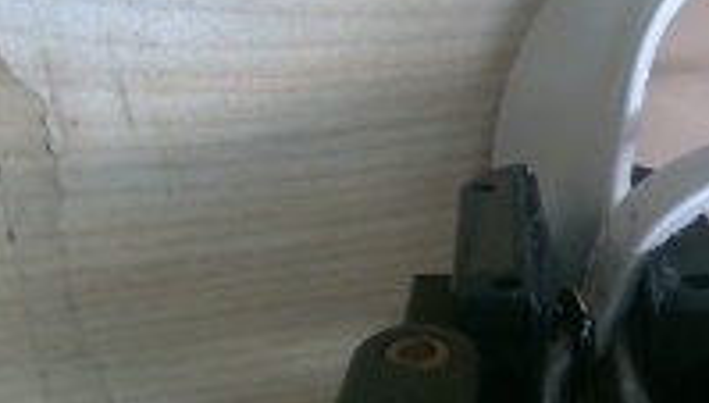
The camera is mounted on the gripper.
Estimate the camera's range to the surface at (272, 69).
(1) 133 mm
(2) 224 mm
Answer: (1) 133 mm
Tell me how far into the scene the surface at (65, 254) sits, measured from the camera.
(1) 127 mm
(2) 60 mm
(3) 28 mm
(4) 13 mm
Answer: (1) 127 mm
From where this photo was taken, how far away is the surface at (311, 247)?
(1) 132 mm
(2) 365 mm
(3) 79 mm
(4) 219 mm
Answer: (1) 132 mm
When you look at this picture and think about how far things are from the camera, which would you say is nearer, the surface at (37, 358) or the surface at (611, 230)?
(1) the surface at (611, 230)
(2) the surface at (37, 358)
Answer: (1) the surface at (611, 230)
Looking at this photo, what's the depth of the surface at (268, 176)?
(1) 132 mm
(2) 200 mm
(3) 303 mm
Answer: (1) 132 mm
